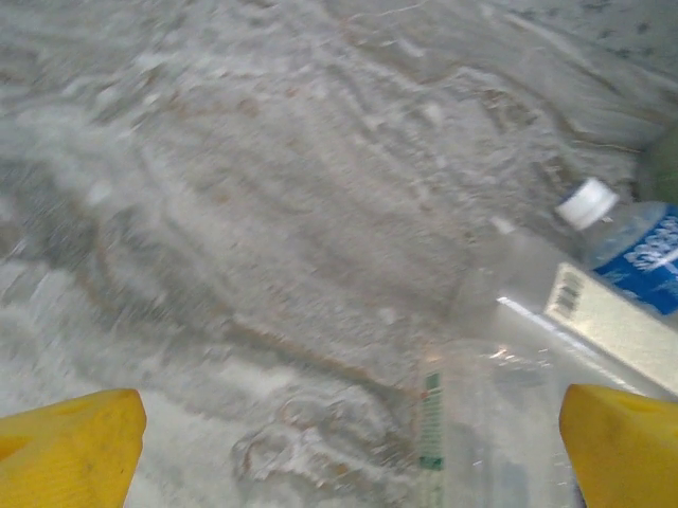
how much further forward from the jaw tips to the loose bottles near (604, 329)
No need to be exact. Say it as you would aloud. Answer: ten centimetres
Checking alignment with the loose bottles near (604, 329): does the arm go left or right? Answer: right
